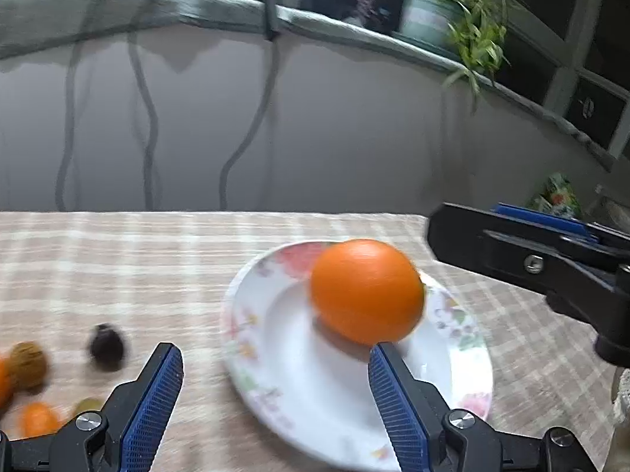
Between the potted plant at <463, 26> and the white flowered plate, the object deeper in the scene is the potted plant.
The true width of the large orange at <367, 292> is 73 mm.
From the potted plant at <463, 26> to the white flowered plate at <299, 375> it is 499 mm.
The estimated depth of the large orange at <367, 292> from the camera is 204 mm.
